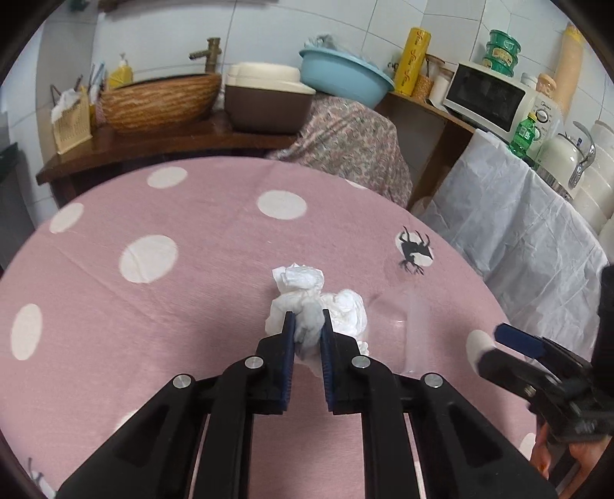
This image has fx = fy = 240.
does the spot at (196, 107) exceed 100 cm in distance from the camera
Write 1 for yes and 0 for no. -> 0
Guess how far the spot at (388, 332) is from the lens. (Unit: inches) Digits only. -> 9
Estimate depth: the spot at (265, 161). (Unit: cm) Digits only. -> 40
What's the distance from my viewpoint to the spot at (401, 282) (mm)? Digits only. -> 270
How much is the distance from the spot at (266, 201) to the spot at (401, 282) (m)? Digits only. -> 0.21
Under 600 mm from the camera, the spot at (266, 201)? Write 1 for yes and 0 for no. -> 1
